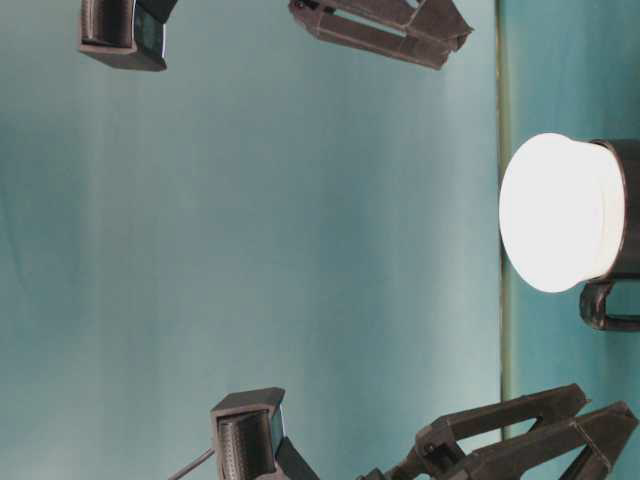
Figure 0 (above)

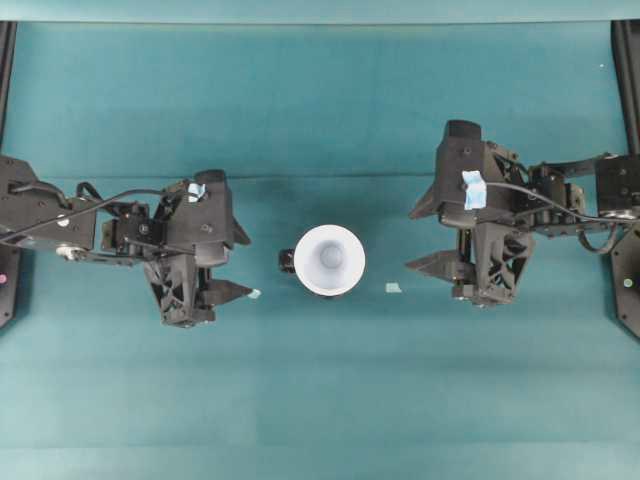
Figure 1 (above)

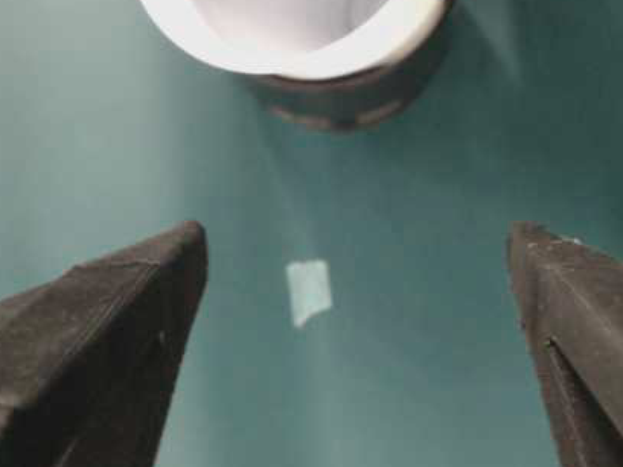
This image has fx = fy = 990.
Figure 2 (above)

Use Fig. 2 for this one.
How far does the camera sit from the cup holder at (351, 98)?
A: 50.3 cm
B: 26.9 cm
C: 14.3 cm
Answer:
B: 26.9 cm
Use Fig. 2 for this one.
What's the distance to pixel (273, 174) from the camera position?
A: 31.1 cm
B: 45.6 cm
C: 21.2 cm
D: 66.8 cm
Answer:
A: 31.1 cm
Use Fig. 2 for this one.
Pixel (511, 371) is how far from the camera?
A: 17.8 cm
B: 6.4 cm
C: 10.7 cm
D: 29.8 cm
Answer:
D: 29.8 cm
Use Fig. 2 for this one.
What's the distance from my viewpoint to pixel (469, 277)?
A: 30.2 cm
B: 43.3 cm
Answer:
A: 30.2 cm
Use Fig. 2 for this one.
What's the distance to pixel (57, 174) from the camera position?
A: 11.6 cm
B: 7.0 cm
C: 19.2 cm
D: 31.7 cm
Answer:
D: 31.7 cm
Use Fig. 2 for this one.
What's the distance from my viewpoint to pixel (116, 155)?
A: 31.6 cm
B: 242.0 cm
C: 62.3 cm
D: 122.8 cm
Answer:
A: 31.6 cm
